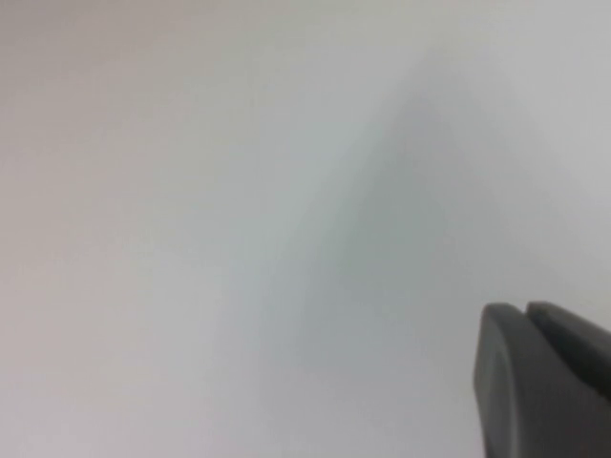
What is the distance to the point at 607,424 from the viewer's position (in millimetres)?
73

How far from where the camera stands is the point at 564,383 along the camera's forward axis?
8.4cm

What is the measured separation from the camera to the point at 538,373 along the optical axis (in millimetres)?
87

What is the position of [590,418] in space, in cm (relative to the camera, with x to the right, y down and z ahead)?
(3.7, 2.3, 7.4)

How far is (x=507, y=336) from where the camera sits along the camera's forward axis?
0.10m

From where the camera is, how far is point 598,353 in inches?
3.66

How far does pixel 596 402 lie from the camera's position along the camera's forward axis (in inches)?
3.13

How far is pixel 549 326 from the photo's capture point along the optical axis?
10.3cm

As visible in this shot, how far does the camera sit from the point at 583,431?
71 millimetres

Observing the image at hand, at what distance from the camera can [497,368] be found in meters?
0.10
